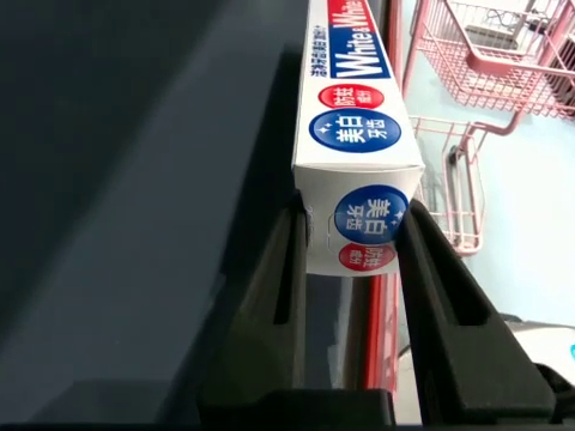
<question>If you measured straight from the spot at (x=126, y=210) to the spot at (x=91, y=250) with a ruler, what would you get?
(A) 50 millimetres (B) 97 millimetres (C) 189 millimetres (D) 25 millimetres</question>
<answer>(D) 25 millimetres</answer>
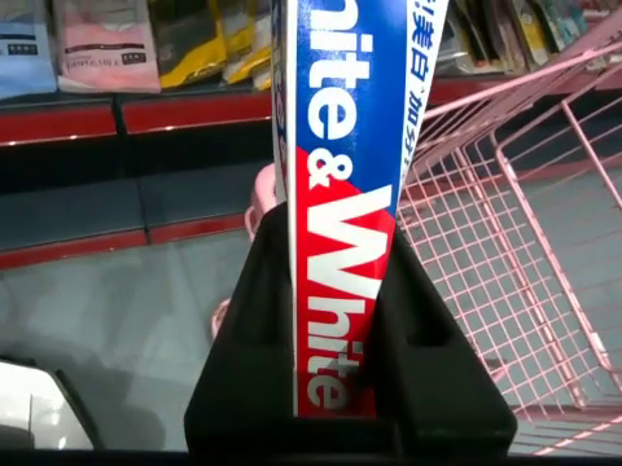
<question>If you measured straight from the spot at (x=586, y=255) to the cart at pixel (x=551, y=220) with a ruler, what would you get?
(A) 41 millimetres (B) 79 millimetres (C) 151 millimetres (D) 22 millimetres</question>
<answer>(C) 151 millimetres</answer>
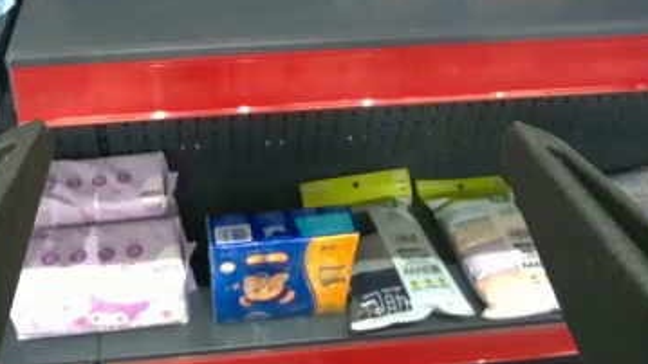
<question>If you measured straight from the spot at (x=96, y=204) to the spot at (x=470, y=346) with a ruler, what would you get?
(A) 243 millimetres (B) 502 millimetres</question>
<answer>(B) 502 millimetres</answer>
